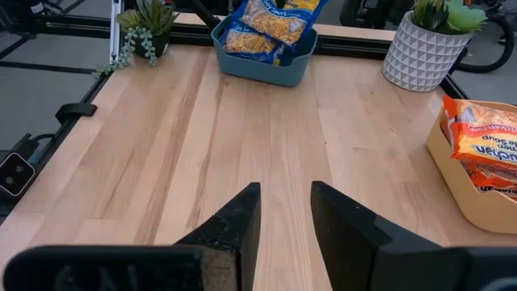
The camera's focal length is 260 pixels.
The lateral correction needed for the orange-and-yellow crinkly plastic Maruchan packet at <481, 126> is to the right.
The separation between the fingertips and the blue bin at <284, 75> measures 43 centimeters.
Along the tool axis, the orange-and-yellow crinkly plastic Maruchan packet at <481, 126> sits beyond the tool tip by 24 centimeters.
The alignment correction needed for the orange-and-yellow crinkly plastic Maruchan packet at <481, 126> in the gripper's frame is 29 centimeters to the right and 4 centimeters down.
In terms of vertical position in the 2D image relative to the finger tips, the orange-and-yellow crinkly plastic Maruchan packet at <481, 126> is further up.
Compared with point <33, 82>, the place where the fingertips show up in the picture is lower.
